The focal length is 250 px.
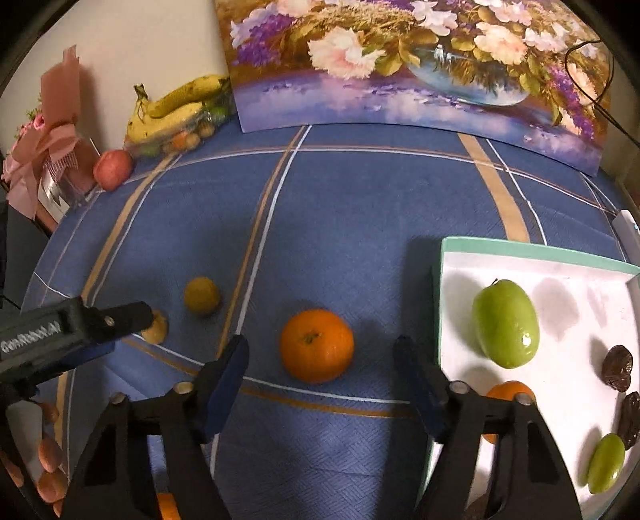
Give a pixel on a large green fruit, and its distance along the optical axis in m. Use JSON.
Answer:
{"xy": [505, 323], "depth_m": 0.095}

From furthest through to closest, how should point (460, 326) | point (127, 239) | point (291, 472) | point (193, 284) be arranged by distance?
1. point (127, 239)
2. point (193, 284)
3. point (460, 326)
4. point (291, 472)

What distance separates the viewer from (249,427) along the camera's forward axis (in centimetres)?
12.0

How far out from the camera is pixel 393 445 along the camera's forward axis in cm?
10.5

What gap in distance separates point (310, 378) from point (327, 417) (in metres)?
0.029

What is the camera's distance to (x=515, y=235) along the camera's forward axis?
0.485 ft

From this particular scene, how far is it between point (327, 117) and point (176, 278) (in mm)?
254

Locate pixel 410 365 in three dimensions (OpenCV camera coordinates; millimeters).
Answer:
(37, 37, 91)

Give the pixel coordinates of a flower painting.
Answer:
(420,64)

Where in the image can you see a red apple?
(113,169)

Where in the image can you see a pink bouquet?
[44,152]

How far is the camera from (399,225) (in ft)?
0.565

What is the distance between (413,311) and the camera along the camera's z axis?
0.141 m

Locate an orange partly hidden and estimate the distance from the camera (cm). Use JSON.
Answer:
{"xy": [512, 390], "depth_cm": 8.3}

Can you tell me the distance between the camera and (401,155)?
8.48 inches

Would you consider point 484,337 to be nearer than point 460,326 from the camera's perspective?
Yes

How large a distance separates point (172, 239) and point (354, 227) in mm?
168

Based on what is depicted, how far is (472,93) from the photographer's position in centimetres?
19.2

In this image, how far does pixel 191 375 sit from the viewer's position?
0.456 feet

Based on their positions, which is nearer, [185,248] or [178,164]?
[185,248]

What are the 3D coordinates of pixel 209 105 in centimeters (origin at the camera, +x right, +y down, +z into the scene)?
(-16.3, -25.2, 27.5)

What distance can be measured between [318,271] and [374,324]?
5.1 centimetres
